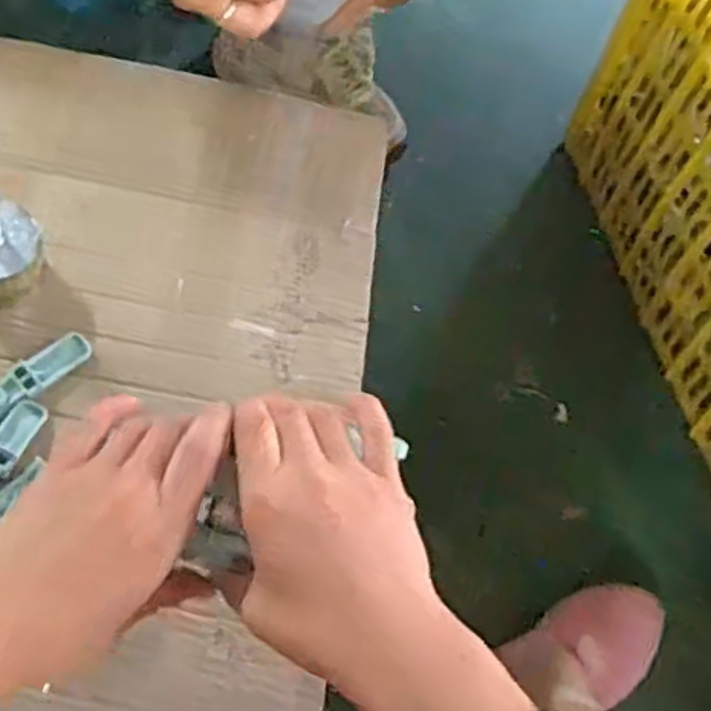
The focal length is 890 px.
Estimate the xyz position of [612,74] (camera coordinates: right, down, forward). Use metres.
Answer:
(0.284, -0.319, 1.046)

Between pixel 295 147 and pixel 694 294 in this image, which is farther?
pixel 694 294

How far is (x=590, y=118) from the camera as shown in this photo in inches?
43.79

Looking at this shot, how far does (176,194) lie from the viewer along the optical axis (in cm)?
64.4

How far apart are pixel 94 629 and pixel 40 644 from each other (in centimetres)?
2.3

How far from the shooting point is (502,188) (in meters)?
1.289

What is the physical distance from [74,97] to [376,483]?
17.43 inches

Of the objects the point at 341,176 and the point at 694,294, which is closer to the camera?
the point at 341,176

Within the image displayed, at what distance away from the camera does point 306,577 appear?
37.7 centimetres

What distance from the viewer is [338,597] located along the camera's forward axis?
370mm

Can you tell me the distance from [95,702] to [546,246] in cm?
75.5

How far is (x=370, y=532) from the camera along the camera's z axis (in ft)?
1.237

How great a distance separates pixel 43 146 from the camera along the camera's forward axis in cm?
63.5

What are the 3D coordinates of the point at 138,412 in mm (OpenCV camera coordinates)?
(-106, 28, 423)

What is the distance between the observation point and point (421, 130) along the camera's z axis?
1294 mm

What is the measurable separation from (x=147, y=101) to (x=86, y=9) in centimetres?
56.4

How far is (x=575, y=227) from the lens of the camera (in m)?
1.105

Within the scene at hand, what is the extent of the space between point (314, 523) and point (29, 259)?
11.49 inches

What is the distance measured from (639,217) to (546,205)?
127 mm

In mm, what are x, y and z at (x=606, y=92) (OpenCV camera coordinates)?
(280, -301, 1057)

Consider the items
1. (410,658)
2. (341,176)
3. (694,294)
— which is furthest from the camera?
(694,294)

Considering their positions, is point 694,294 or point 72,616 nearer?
point 72,616

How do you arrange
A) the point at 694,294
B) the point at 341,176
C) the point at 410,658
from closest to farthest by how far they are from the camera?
1. the point at 410,658
2. the point at 341,176
3. the point at 694,294
